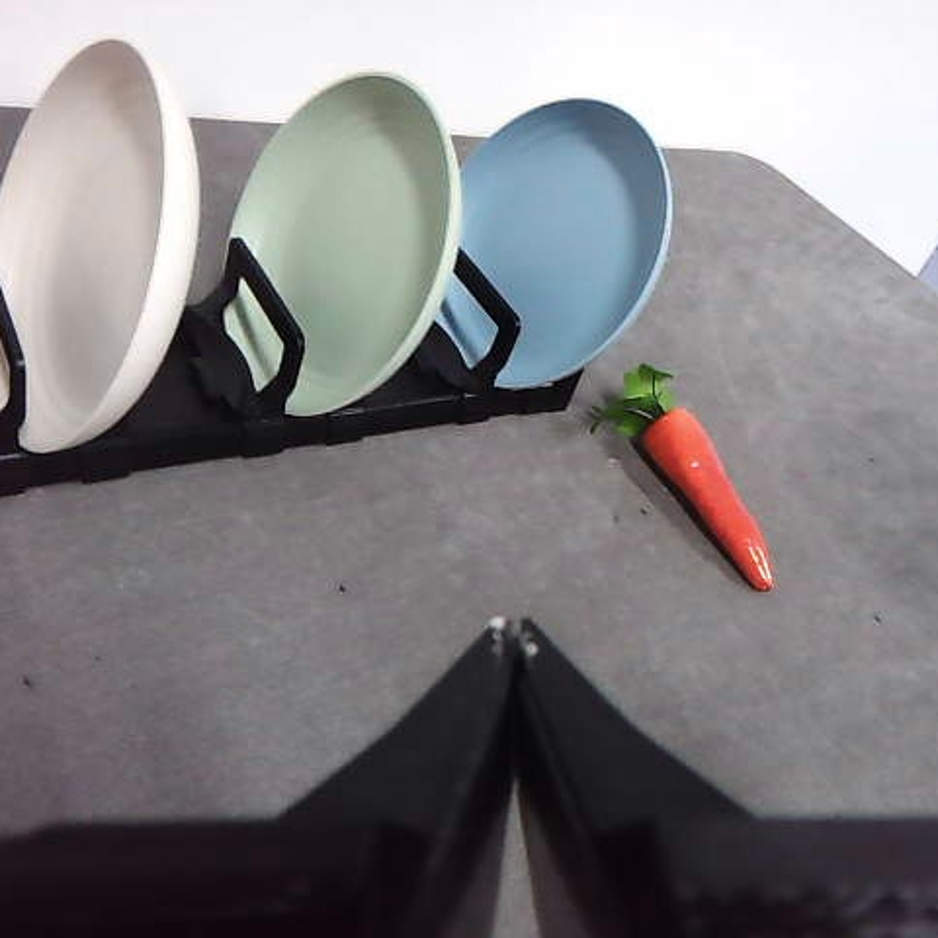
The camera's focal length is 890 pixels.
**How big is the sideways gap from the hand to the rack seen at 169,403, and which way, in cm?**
Left: 20.0 centimeters

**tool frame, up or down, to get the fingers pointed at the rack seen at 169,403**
Down

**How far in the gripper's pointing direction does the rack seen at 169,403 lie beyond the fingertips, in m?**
Roughly 0.385 meters

